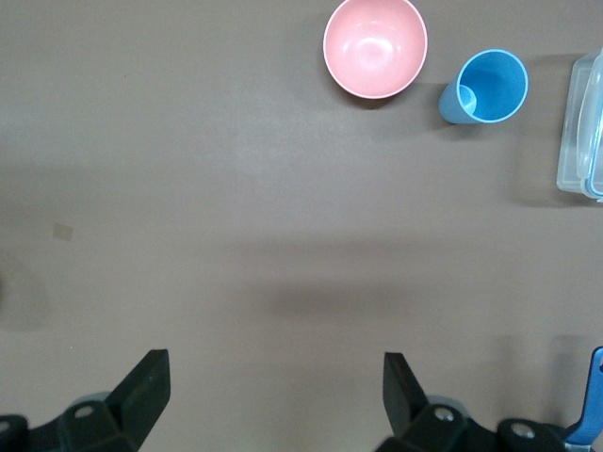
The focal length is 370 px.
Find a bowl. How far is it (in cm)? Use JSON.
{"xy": [375, 38], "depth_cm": 49.7}
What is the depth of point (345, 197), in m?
0.546
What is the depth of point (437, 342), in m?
0.572
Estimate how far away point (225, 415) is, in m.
0.603
